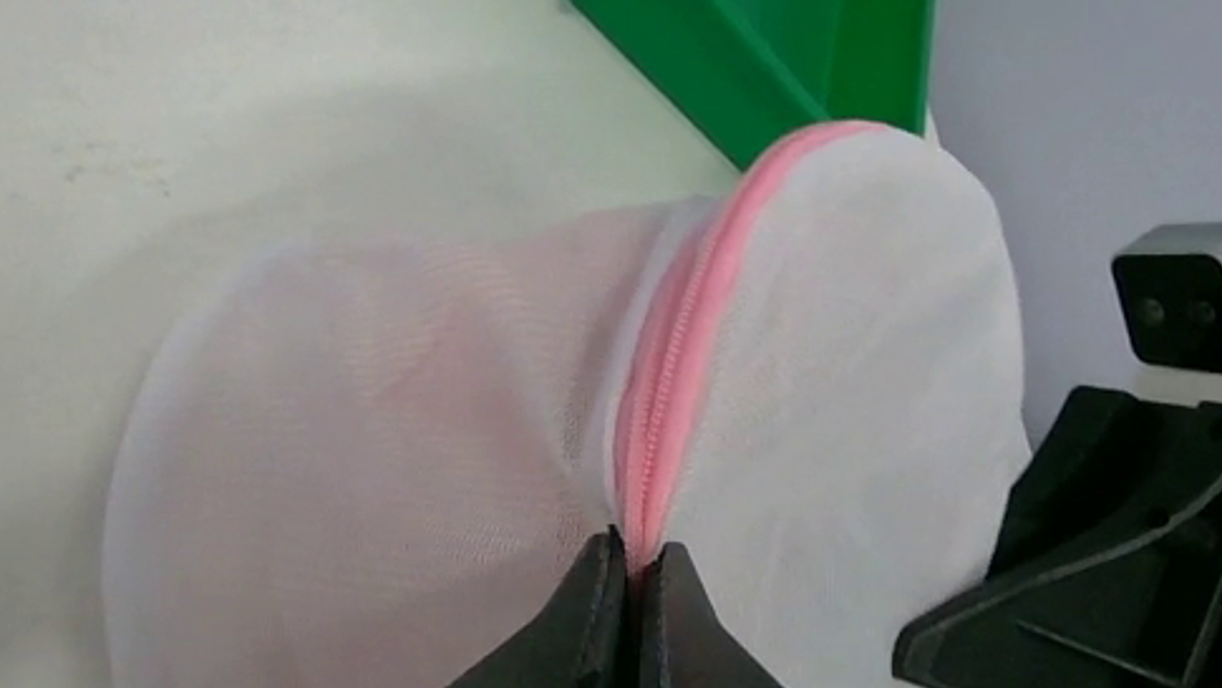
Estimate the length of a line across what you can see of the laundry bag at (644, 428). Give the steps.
Actual size: about 23.2 cm
Opposite edges: (137, 407), (1023, 444)
Size in the image = sqrt((1023 - 137)^2 + (444 - 407)^2) = 887 px
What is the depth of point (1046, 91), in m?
0.68
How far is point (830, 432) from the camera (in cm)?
21.6
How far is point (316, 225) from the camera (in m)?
0.30
